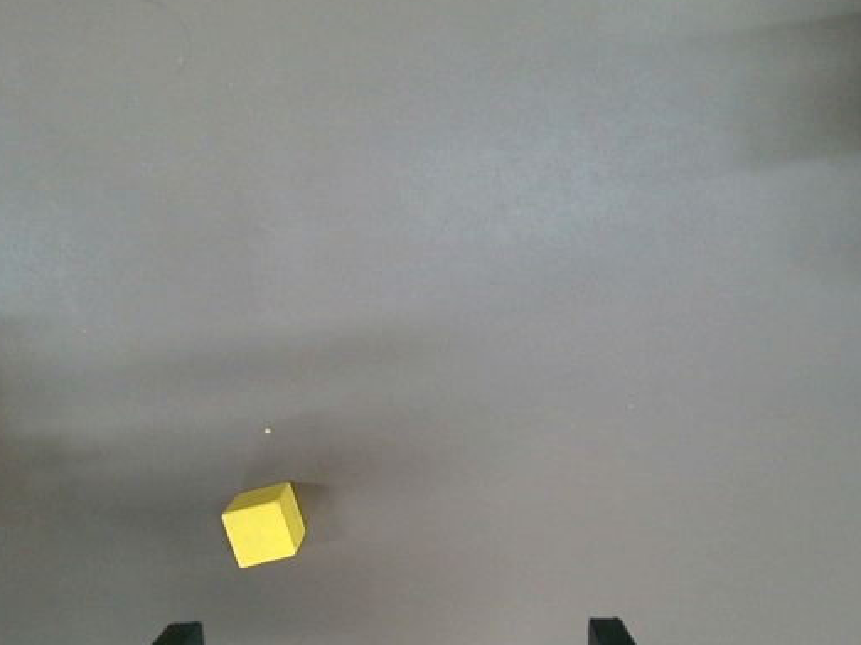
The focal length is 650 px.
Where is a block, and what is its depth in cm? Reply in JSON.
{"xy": [265, 524], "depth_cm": 51.8}
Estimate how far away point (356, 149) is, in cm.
50.8
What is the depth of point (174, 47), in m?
0.49
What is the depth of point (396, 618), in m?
0.59
